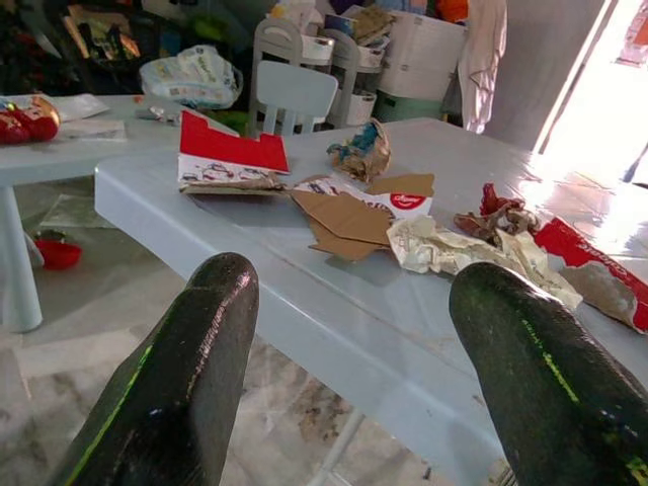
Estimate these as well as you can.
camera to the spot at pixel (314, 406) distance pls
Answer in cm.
Approx. 107.1 cm.
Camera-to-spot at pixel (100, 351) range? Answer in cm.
Approx. 108.1 cm.
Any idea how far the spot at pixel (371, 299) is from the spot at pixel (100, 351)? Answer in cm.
Approx. 104.8 cm.
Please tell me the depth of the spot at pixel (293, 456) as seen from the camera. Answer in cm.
Approx. 94.9 cm.
